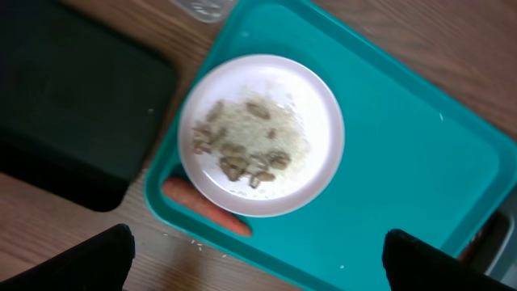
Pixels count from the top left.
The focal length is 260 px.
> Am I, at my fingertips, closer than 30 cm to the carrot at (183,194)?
Yes
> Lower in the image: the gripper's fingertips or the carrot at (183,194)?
The gripper's fingertips
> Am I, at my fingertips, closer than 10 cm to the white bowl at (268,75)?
No
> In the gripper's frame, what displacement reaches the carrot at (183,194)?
Left by 8.5 cm, then down by 10.8 cm, then forward by 17.3 cm
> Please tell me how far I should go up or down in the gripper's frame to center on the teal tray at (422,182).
Down by 12.1 cm
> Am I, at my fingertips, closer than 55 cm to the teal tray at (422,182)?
Yes
